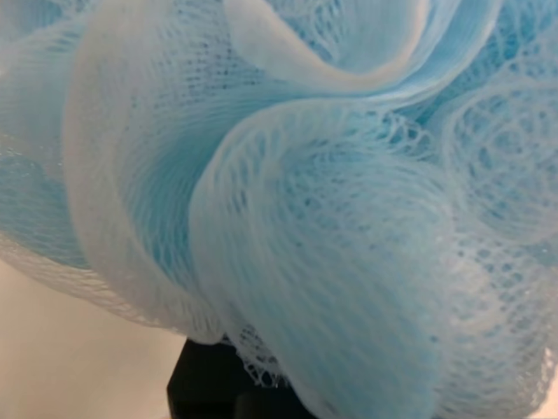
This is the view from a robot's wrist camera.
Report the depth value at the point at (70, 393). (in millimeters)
Somewhere near 291 millimeters.
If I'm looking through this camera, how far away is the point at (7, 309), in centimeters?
30.8 centimeters.
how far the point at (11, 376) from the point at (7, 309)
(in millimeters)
approx 49 millimeters
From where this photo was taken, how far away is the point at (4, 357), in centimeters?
It's 29.8 centimeters away.
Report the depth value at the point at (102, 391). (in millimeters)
Estimated at 292 millimeters.
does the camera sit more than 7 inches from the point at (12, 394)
yes
